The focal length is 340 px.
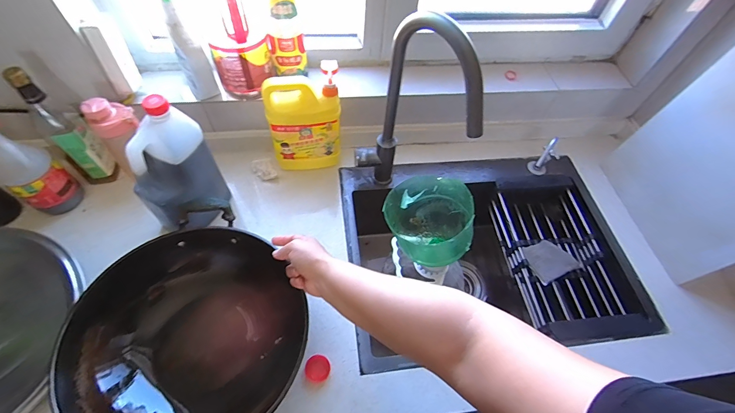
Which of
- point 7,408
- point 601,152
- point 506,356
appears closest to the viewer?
point 506,356

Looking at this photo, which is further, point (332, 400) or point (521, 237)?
point (521, 237)

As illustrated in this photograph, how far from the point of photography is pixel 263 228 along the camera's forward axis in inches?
27.77

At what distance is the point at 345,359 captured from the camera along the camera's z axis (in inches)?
23.05

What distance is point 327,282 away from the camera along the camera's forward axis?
44.0 centimetres

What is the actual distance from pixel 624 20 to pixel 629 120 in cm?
23.5

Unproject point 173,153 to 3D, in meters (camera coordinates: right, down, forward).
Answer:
(-0.315, -0.087, 0.556)

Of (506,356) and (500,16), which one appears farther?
(500,16)

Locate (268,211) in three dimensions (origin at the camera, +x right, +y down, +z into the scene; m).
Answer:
(-0.212, 0.010, 0.732)

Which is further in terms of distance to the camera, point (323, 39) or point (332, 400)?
point (323, 39)

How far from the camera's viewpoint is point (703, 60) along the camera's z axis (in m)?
0.726

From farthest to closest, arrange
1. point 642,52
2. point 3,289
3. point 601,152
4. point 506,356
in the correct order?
point 601,152 > point 642,52 > point 3,289 > point 506,356

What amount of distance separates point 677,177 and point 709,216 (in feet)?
0.300

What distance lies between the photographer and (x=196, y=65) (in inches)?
25.32

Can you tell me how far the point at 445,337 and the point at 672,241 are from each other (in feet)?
2.209

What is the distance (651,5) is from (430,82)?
0.471 meters

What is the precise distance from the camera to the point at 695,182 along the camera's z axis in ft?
2.180

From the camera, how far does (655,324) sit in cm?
64.5

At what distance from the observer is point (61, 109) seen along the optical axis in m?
0.647

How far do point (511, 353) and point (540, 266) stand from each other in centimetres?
57.2

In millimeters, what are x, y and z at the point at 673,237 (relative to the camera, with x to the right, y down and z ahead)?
(630, 64, 705)

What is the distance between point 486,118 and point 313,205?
503 mm

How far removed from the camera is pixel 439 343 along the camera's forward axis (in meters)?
0.333
